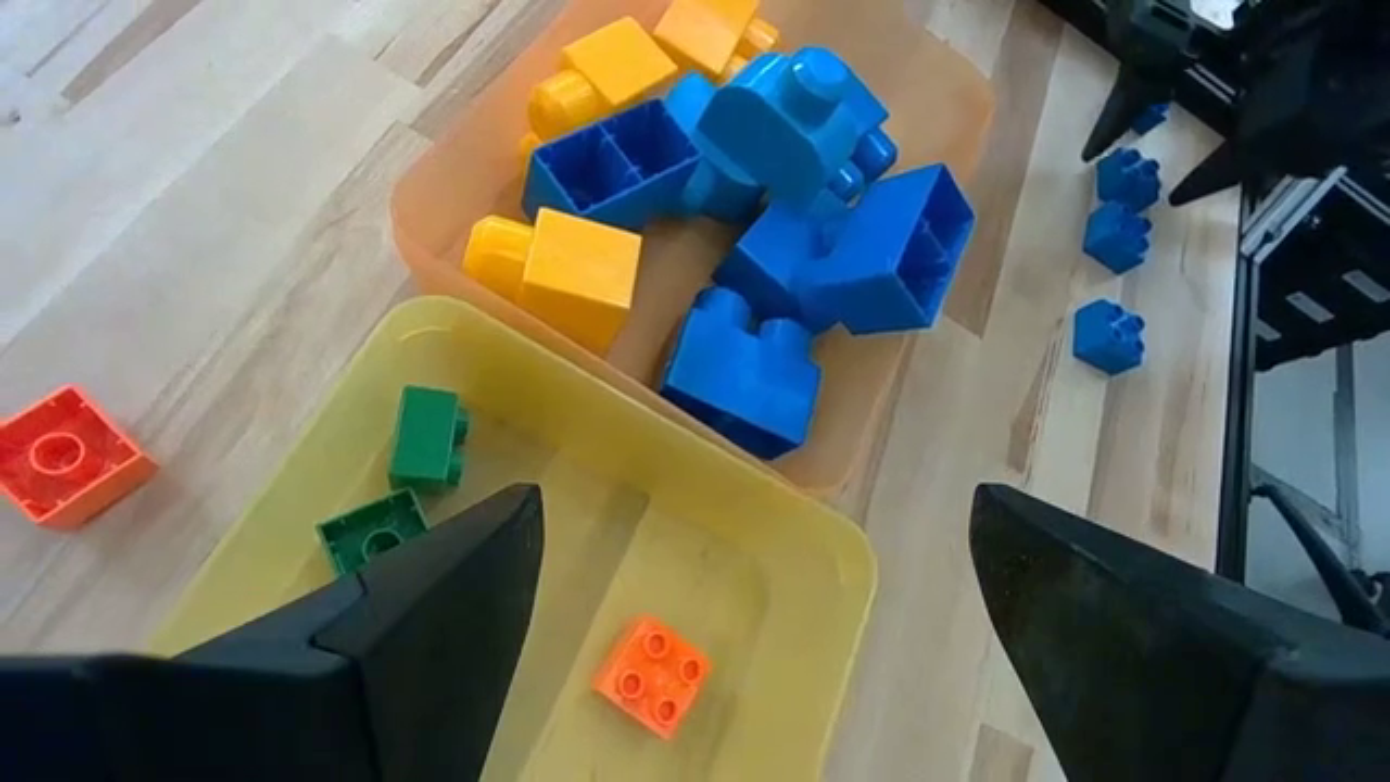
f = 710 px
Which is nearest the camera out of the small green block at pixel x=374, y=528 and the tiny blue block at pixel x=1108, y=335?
the small green block
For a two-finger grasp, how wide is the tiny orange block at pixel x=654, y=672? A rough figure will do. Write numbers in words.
thirty-four millimetres
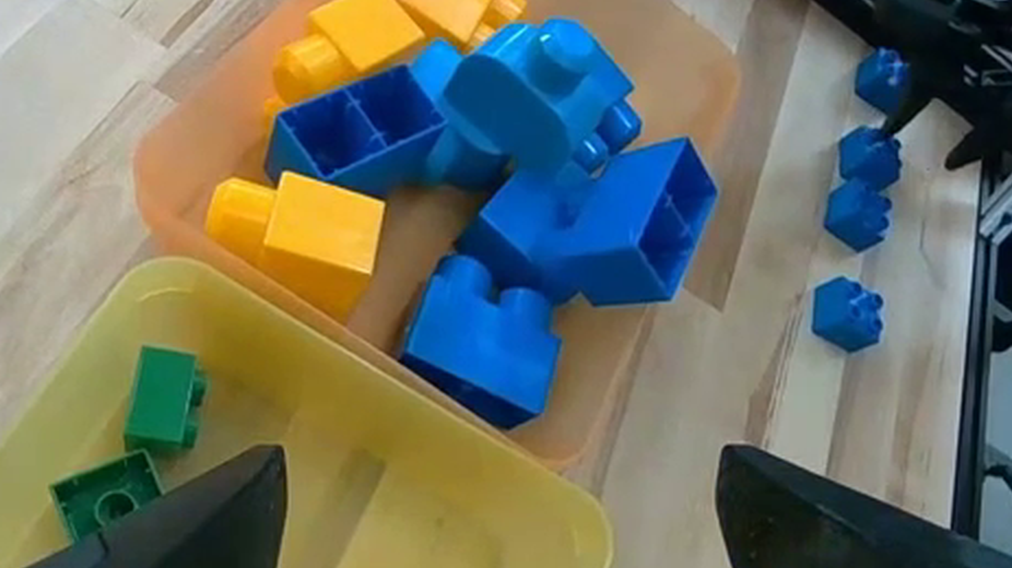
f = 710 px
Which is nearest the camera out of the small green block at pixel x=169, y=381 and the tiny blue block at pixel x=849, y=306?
the small green block
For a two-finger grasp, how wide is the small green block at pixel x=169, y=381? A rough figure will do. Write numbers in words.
twenty millimetres
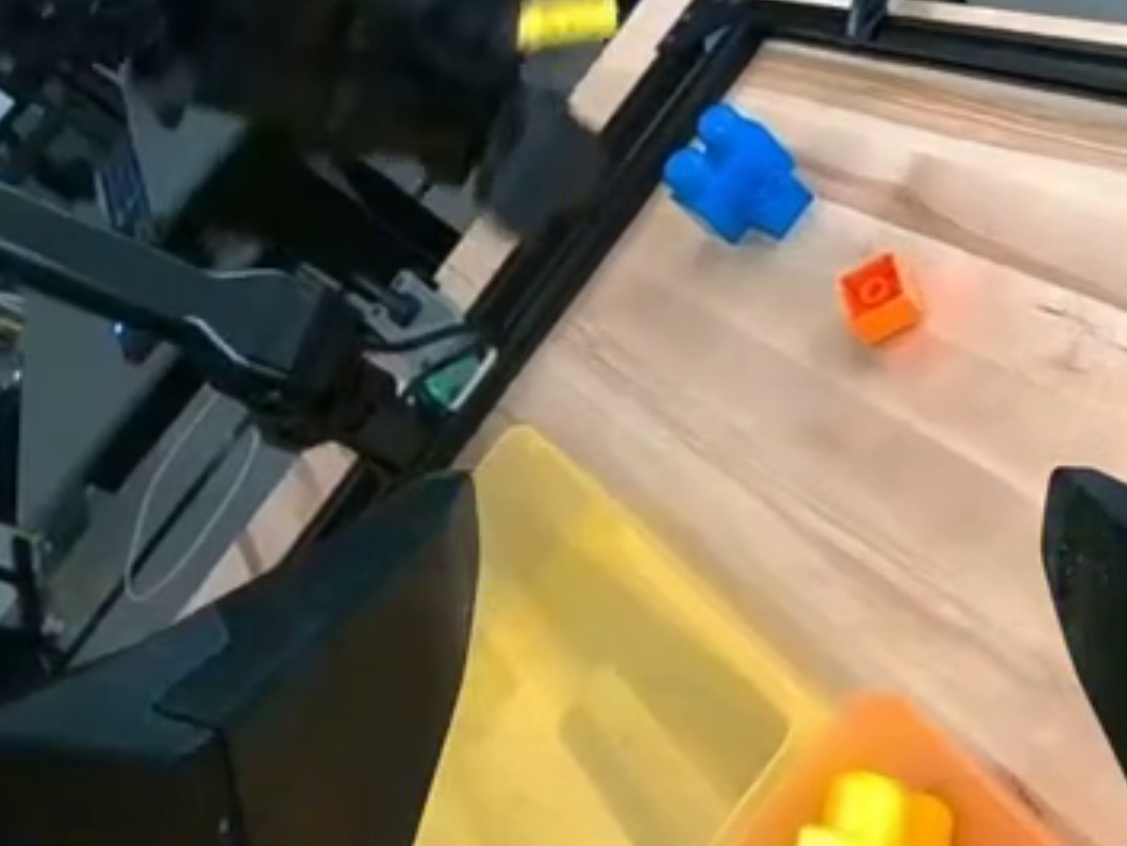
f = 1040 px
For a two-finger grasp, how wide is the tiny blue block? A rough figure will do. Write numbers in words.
seventy-four millimetres
